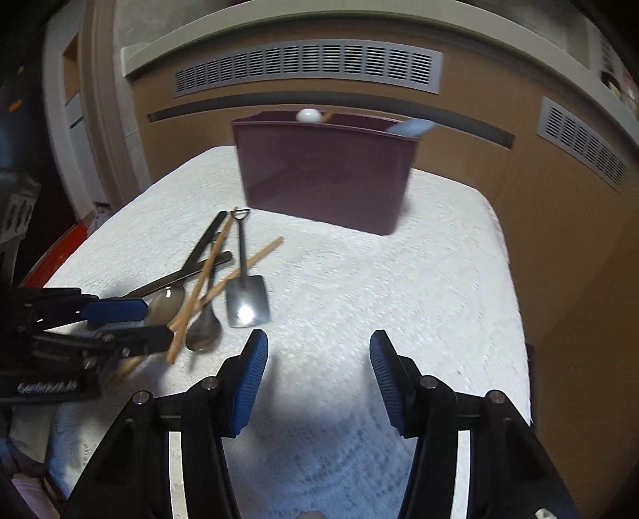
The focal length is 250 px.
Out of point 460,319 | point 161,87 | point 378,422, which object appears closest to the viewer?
point 378,422

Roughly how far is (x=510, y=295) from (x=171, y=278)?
1.033 feet

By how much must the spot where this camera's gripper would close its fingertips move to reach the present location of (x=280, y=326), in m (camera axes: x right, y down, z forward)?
(-0.027, 0.002, 0.037)

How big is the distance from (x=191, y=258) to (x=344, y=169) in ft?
0.532

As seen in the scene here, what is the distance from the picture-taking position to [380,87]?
313 millimetres

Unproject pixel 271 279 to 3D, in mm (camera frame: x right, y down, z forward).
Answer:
(-38, 7, 197)

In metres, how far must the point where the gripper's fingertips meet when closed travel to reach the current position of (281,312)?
0.053

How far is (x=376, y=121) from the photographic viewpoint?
8.87 inches

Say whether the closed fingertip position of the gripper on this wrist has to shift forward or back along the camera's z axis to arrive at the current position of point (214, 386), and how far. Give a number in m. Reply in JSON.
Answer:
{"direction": "back", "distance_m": 0.057}

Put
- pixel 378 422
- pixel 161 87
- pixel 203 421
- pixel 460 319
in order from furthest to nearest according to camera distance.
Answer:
pixel 161 87 → pixel 460 319 → pixel 378 422 → pixel 203 421

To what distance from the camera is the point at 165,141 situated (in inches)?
20.47

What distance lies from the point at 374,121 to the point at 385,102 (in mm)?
173

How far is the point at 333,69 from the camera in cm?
31.2

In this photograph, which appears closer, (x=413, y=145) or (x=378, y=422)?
(x=378, y=422)

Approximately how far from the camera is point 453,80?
0.256 meters

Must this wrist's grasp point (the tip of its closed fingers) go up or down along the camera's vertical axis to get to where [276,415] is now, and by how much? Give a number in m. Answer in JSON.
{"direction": "down", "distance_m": 0.046}

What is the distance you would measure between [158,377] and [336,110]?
17.80 inches

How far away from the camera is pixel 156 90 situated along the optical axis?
407mm

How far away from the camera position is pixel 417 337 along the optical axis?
0.159 m

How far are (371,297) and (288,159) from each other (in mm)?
146

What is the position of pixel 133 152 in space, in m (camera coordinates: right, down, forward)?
(-0.562, -0.363, 0.527)

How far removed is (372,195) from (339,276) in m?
0.082

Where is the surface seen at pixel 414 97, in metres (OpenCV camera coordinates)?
(0.156, -0.282, 0.305)

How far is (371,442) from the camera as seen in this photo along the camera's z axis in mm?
111

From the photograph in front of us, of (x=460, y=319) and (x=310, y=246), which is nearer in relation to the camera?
(x=460, y=319)

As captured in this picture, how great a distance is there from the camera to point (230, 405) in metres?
0.067

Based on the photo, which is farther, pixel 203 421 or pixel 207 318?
pixel 207 318
